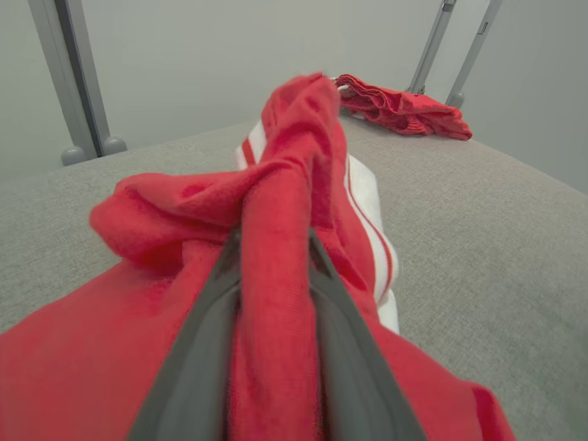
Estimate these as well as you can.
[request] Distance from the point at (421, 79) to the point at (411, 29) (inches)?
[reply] Looks like 7.6 in.
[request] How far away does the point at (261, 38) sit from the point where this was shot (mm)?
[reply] Somewhere near 610 mm.
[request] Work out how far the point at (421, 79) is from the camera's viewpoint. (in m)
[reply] 1.054 m from the camera.
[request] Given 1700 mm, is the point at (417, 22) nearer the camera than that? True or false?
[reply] true
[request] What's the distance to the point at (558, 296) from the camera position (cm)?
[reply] 23.3 cm from the camera.
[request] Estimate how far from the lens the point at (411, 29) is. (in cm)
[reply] I'd estimate 90.6 cm.
